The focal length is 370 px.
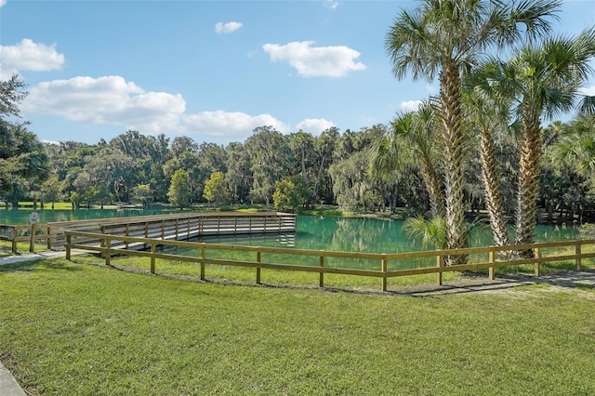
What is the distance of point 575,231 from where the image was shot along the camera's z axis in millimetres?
33250

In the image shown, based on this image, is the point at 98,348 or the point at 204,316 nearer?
the point at 98,348

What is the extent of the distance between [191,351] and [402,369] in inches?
94.1

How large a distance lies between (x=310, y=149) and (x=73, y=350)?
54136 millimetres

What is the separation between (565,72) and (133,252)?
40.4 ft

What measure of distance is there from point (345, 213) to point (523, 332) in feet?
145

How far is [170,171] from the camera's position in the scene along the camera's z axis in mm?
66000

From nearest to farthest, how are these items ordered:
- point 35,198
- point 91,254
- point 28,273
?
1. point 28,273
2. point 91,254
3. point 35,198

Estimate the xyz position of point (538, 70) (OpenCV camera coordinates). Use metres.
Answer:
(6.52, -3.46, 10.02)

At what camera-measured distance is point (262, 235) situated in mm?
27609

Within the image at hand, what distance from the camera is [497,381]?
3807 millimetres

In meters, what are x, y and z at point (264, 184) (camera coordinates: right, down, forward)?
(-4.71, -1.92, 52.91)

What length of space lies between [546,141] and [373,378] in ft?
144

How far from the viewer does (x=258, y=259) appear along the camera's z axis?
8.16 m

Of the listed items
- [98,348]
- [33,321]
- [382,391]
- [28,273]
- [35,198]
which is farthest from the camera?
[35,198]

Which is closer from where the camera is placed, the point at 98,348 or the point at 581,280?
the point at 98,348

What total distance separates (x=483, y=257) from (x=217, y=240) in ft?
53.3

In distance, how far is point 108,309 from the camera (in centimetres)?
585

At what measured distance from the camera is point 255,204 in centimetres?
6109

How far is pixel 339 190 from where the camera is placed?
143 feet

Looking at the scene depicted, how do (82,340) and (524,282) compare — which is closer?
(82,340)

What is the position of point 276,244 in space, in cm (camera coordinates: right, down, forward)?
(-133, 292, 2350)

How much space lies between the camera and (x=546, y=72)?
999cm
